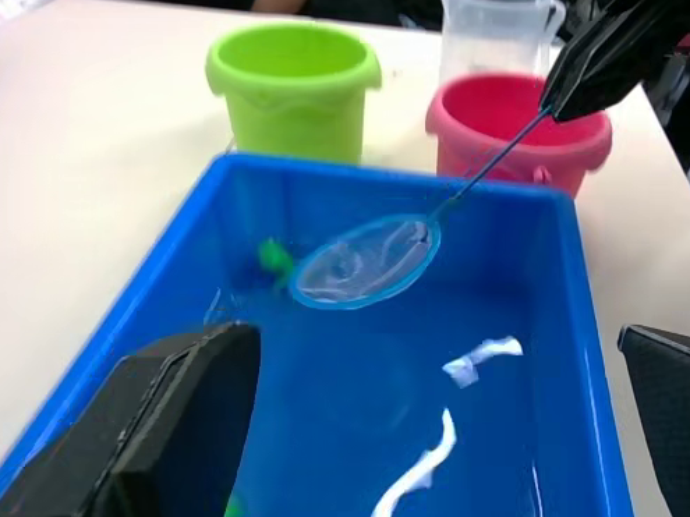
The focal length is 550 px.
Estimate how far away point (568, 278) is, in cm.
24.5
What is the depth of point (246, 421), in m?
0.092
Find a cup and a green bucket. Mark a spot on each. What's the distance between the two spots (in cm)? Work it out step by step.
Cup: at (502, 21), depth ≈ 41.6 cm
Green bucket: at (317, 94), depth ≈ 36.8 cm
Gap in the image plane ≈ 15.1 cm
Depth gap = 41.6 - 36.8 = 4.8 cm
Total distance = √(gap in the image plane² + depth gap²) = √(15.1² + 4.8²) = 15.8 cm
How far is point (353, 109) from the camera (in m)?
0.397
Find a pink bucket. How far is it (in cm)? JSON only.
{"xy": [477, 112], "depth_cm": 41.3}
